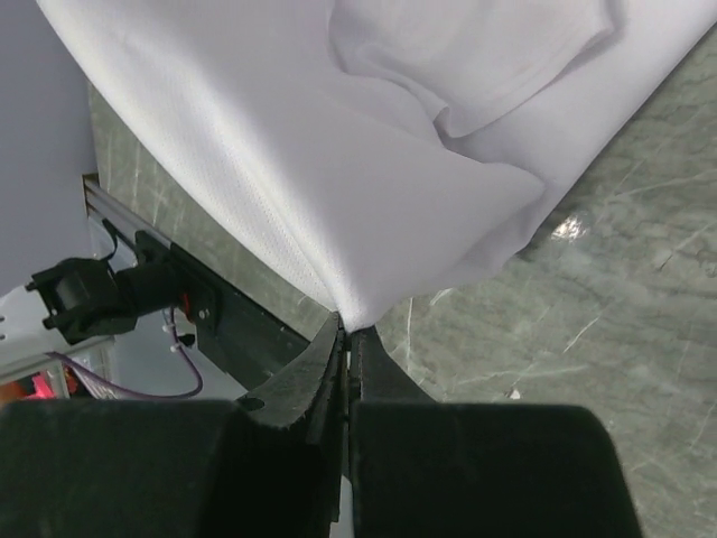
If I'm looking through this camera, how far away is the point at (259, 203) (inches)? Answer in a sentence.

The depth at the point at (259, 203) is 5.3 in.

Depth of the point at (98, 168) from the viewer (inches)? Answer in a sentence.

The estimated depth of the point at (98, 168) from the camera is 26.2 in.

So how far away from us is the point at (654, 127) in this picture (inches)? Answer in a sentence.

Judging by eye, the point at (654, 127) is 8.0 in from the camera.

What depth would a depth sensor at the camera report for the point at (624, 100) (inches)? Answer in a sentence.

Seen from the camera, the point at (624, 100) lies at a depth of 8.0 in.

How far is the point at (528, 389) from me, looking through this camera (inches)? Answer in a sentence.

The estimated depth of the point at (528, 389) from the camera is 11.2 in.

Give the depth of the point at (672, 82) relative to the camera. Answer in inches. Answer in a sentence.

The point at (672, 82) appears at a camera distance of 7.7 in.

